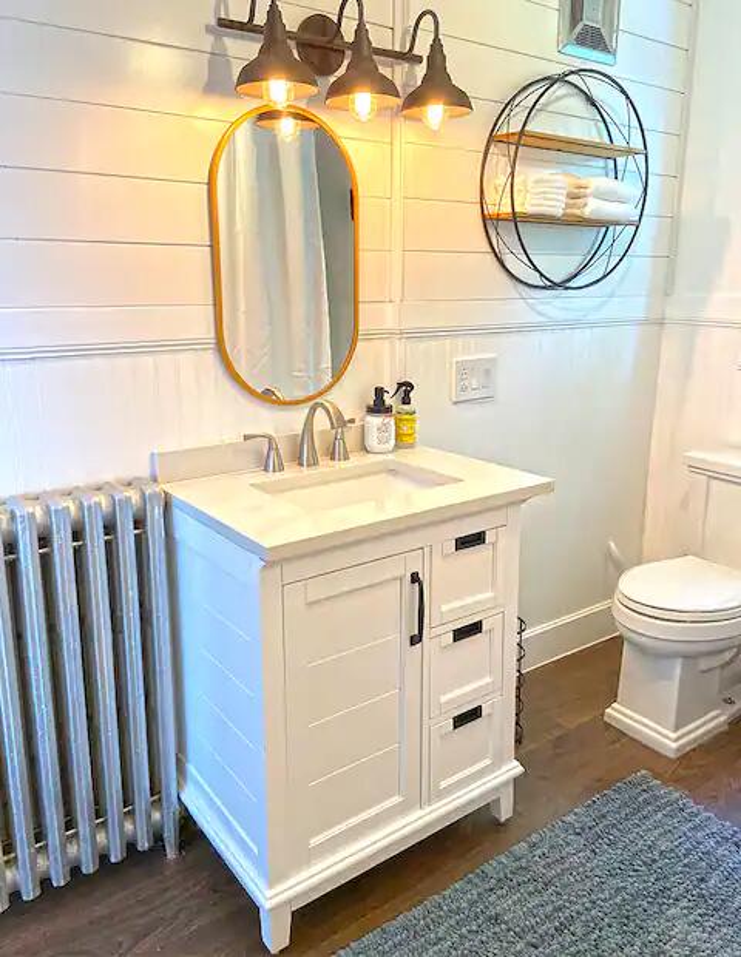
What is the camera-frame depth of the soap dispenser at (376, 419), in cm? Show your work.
Opposite edges: (378, 385), (378, 454)
Actual size across the view ≈ 18.0 cm
Apparent size = 454 - 385 = 69 px
Focal length ≈ 800 px
Depth = focal length · actual size / apparent size = 800 · 18.0 / 69 = 208.7 cm
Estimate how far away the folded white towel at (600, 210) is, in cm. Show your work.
Opposite edges: (565, 205), (636, 216)
Actual size across the view ≈ 21.2 cm
Apparent size = √((636 - 565)² + (216 - 205)²) = 72 px
Depth = focal length · actual size / apparent size = 800 · 21.2 / 72 = 235.6 cm
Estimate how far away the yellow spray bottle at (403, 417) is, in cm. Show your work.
Opposite edges: (402, 380), (407, 448)
Actual size across the view ≈ 18.3 cm
Apparent size = √((407 - 402)² + (448 - 380)²) = 68 px
Depth = focal length · actual size / apparent size = 800 · 18.3 / 68 = 215.3 cm
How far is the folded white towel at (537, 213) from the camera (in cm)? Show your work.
Opposite edges: (517, 214), (563, 214)
Actual size across the view ≈ 13.0 cm
Apparent size = 563 - 517 = 46 px
Depth = focal length · actual size / apparent size = 800 · 13.0 / 46 = 226.1 cm
